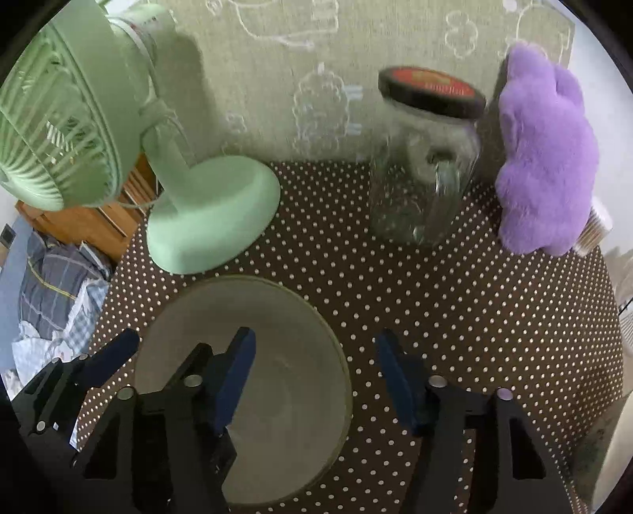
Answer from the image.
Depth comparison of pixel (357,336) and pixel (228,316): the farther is pixel (357,336).
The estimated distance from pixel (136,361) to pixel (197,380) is eight centimetres.
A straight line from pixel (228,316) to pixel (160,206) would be twenty-one centimetres long.
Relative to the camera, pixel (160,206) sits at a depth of twenty-five centimetres.
